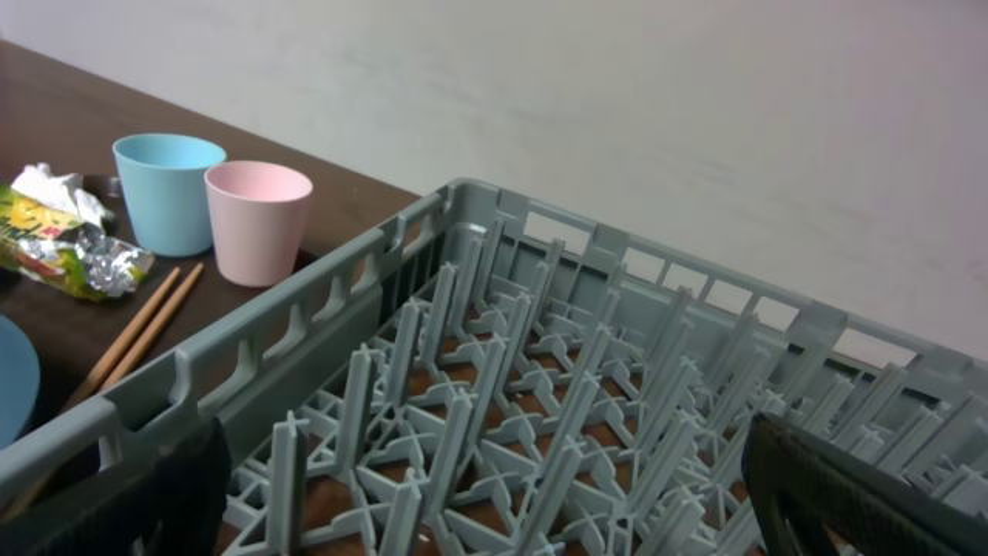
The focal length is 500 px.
After a quarter turn to the left, which edge would the dark blue plate near 25,365 be closer to, the top or bottom?
bottom
Is the wrapper near 59,249 farther from the right or left edge of the photo?
right
